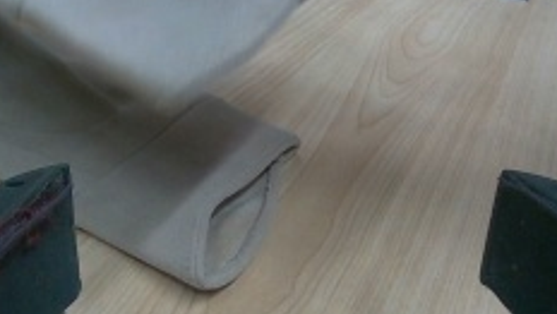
<question>Report the depth value at the point at [541, 77]. Say it as you would aloud.</question>
<answer>Twenty-nine centimetres</answer>
<question>Report the depth value at the point at [214, 73]. Say it as you would aloud.</question>
<answer>Fifteen centimetres</answer>
<question>Report the depth value at the point at [27, 111]. Say it as you would aloud.</question>
<answer>Twenty-one centimetres</answer>
<question>Report the depth value at the point at [18, 240]. Say it as you would aloud.</question>
<answer>Seven centimetres</answer>
<question>Report the depth value at the point at [61, 15]. Say it as you would aloud.</question>
<answer>Fifteen centimetres</answer>
<question>Report the depth value at the point at [169, 152]. Say it as you would aloud.</question>
<answer>Twenty centimetres</answer>
<question>How far off is the point at [426, 255] from whoever took this picture? Say it as you would aloud.</question>
<answer>Eighteen centimetres</answer>
